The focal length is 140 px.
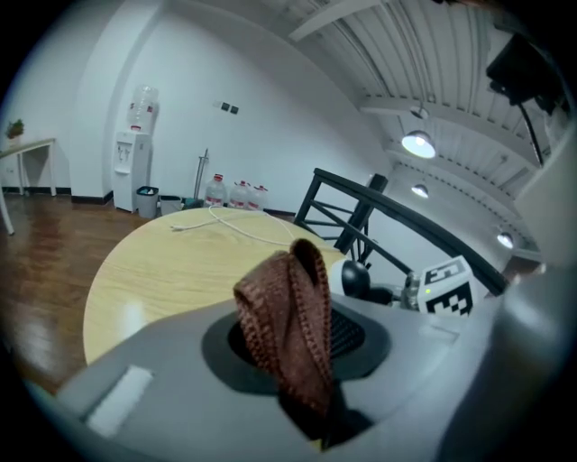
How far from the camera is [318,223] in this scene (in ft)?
3.612

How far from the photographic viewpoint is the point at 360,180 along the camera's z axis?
122.27 inches

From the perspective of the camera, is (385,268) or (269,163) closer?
(269,163)

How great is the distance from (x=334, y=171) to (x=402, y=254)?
298.5cm

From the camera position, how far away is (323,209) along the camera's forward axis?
0.827 m

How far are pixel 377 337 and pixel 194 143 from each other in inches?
73.93

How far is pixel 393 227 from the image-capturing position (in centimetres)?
332.5

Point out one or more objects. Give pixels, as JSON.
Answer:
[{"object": "cloth", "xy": [288, 316]}]

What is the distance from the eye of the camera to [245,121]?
136.7 centimetres

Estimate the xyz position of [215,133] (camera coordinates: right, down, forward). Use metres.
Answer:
(-0.839, -1.051, 1.279)

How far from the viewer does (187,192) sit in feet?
4.751

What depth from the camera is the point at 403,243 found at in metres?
3.099

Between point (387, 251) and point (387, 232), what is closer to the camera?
point (387, 251)

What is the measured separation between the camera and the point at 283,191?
2.173 m

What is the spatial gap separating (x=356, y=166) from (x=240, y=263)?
330.3 cm

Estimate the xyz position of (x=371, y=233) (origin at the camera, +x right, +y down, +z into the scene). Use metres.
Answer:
(2.547, 0.241, 3.749)

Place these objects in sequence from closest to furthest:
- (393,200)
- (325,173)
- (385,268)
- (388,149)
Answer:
1. (393,200)
2. (325,173)
3. (388,149)
4. (385,268)

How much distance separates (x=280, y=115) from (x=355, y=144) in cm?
173.2
